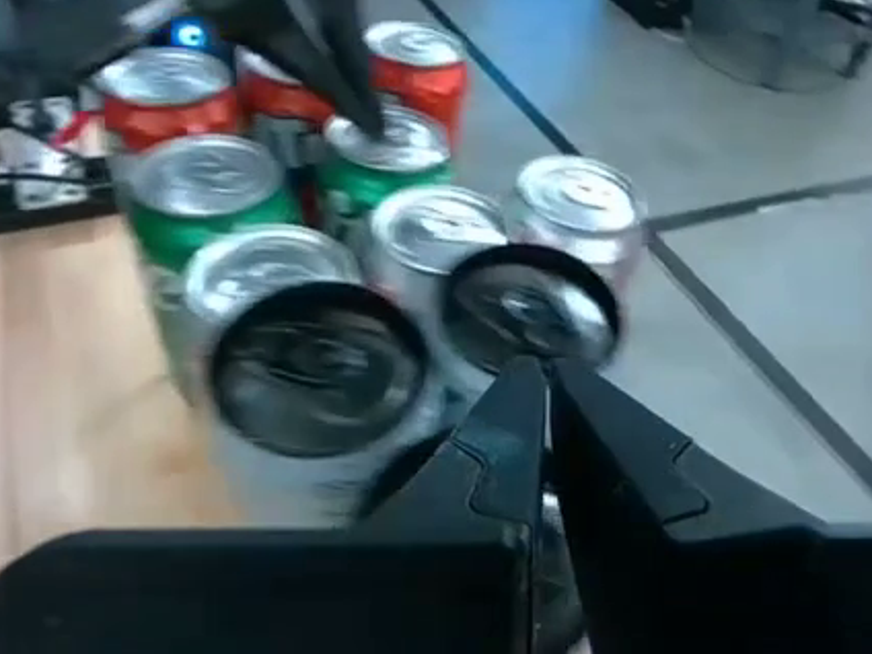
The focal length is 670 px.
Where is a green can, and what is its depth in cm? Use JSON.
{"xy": [369, 169], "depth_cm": 28.0}
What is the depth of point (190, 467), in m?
0.454
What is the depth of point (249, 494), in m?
0.152
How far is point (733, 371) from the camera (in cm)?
173.1
